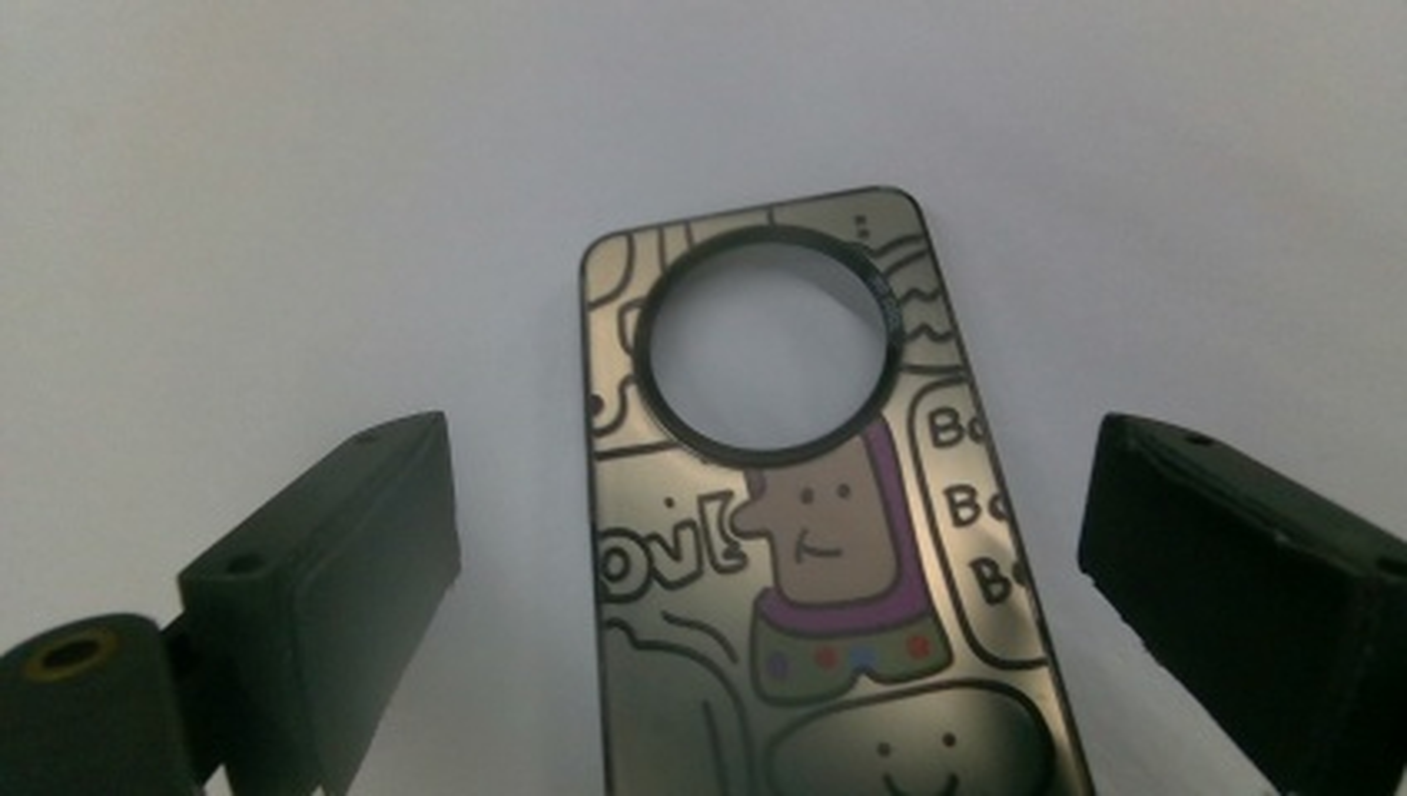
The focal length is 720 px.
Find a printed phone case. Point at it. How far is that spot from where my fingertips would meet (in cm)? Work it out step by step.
Where the fingertips would meet: at (759, 439), depth ≈ 11.2 cm
Printed phone case: at (827, 664), depth ≈ 12.7 cm
Forward = object depth − fingertip depth = 12.7 − 11.2 = 1.5 cm
Right of the fingertips ≈ 1.3 cm
Down from the fingertips ≈ 4.1 cm
Total distance = √(forward² + right² + down²) = √(1.5² + 1.3² + 4.1²) = 4.6 cm
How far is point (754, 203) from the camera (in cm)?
17.8
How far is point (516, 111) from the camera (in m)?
0.20
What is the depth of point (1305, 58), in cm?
17.2
